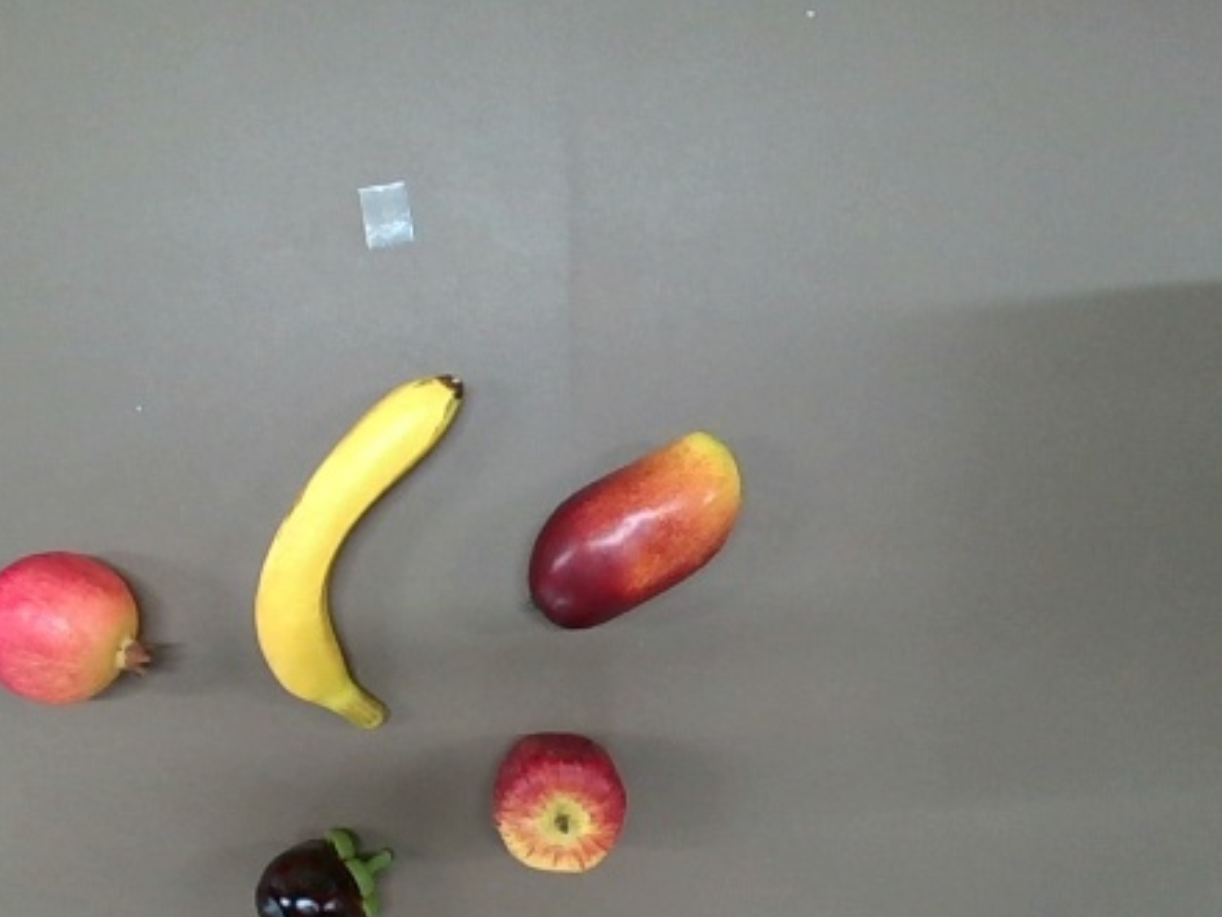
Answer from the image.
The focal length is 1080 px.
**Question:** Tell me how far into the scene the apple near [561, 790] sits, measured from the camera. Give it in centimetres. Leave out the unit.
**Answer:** 54.1

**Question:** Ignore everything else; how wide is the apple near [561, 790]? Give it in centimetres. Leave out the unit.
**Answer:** 6.7

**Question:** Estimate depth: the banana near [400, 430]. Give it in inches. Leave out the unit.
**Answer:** 20.8

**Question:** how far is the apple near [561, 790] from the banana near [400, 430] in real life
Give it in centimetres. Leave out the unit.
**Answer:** 19.7

